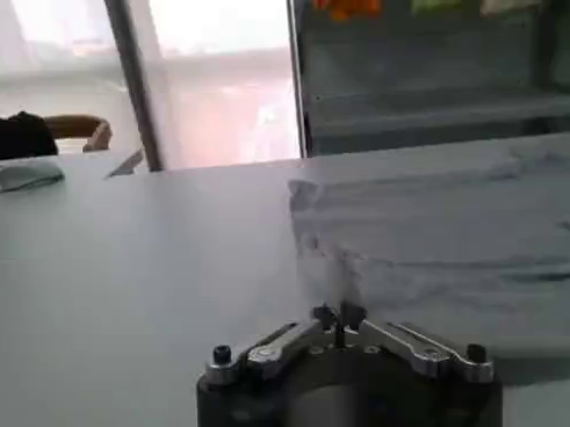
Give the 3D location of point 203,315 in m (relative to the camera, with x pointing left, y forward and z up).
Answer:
(0.062, 0.299, -0.078)

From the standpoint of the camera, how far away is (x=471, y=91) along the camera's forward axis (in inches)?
53.97

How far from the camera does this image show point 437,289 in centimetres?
27.3

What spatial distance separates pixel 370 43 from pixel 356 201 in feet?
3.76

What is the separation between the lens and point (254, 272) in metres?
0.34

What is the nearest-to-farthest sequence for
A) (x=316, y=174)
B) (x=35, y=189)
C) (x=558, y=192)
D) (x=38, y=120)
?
(x=558, y=192)
(x=316, y=174)
(x=35, y=189)
(x=38, y=120)

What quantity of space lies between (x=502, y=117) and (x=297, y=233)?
3.361 feet

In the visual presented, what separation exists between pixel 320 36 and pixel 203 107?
2.058 feet

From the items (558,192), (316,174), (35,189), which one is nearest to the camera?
(558,192)

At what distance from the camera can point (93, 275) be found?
373 mm

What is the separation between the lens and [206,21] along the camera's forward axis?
1.60 metres

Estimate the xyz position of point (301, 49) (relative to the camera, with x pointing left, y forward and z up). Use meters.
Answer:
(-0.043, 0.972, 0.416)

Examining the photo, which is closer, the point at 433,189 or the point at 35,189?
the point at 433,189

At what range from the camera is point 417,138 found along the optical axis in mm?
1493

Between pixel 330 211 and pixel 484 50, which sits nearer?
pixel 330 211

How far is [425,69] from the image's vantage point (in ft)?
4.70

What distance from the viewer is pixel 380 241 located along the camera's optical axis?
370 mm

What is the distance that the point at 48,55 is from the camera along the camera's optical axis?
5.554 feet

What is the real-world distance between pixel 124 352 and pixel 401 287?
0.673 ft

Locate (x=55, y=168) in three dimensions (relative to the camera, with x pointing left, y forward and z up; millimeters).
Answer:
(388, 677, 75)

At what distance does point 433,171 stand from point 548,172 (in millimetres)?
146

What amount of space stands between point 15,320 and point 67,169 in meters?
0.48

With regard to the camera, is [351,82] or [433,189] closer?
[433,189]
